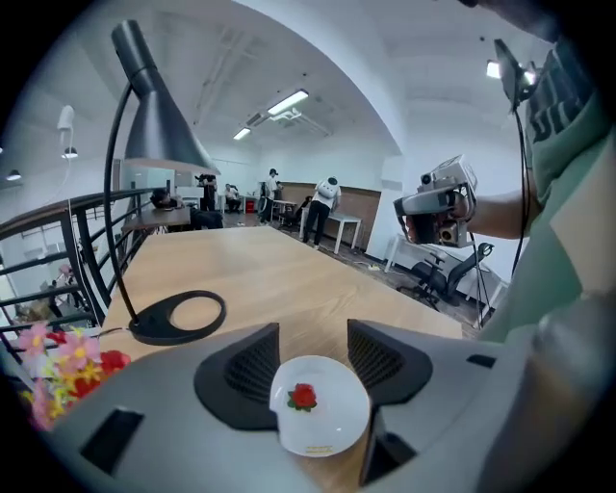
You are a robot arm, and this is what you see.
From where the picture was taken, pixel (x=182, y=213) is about 123.7 centimeters away.
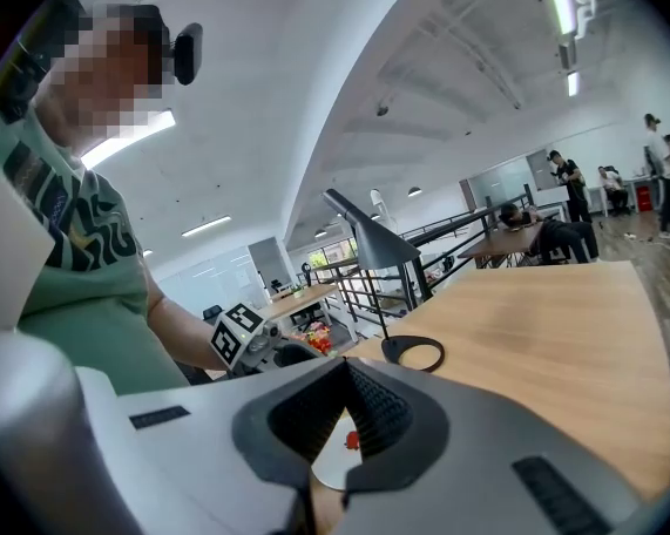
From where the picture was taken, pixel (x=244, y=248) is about 501.1 centimeters away.
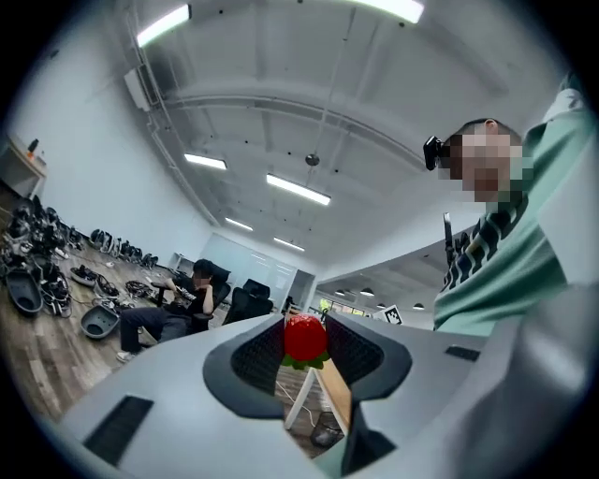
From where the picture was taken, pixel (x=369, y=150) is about 204.8 centimeters away.
